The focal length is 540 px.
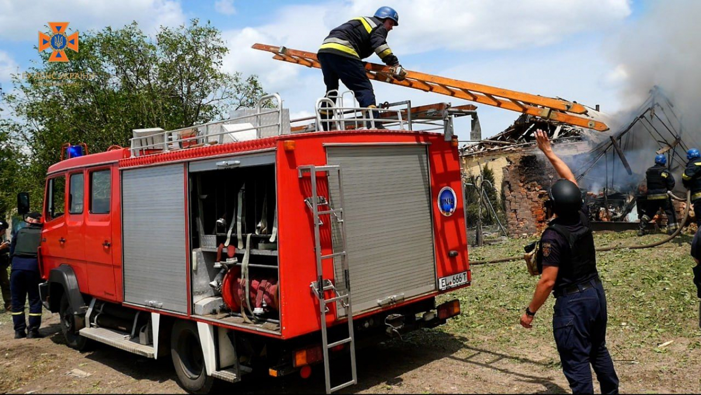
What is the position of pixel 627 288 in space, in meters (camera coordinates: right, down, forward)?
(4.01, 1.31, 7.85)

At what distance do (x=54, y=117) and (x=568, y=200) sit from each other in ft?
63.7

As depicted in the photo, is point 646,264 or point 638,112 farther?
point 638,112

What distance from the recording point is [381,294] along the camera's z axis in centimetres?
536

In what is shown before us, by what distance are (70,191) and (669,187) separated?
1162cm

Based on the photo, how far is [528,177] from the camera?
15.8m

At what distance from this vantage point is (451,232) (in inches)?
242

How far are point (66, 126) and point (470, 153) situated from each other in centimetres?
1455

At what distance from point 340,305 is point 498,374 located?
1998mm

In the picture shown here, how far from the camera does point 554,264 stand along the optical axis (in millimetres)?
4098

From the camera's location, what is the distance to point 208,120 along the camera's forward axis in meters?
20.2

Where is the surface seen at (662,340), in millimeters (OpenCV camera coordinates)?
(3624, 1654, 6293)

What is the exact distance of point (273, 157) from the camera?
4777 mm

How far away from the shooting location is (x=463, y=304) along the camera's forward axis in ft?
27.4

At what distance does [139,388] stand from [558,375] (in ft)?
15.1

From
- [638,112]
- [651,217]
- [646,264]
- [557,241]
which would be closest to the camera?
[557,241]

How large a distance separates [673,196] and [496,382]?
834 centimetres

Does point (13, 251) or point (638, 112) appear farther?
point (638, 112)

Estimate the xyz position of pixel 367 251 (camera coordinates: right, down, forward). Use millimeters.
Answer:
(167, 528, 5270)

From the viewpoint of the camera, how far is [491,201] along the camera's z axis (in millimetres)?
19703

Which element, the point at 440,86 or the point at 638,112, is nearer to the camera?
the point at 440,86

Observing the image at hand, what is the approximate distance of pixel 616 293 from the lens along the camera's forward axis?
25.3 ft

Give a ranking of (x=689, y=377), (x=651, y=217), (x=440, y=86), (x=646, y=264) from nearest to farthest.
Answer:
1. (x=689, y=377)
2. (x=440, y=86)
3. (x=646, y=264)
4. (x=651, y=217)
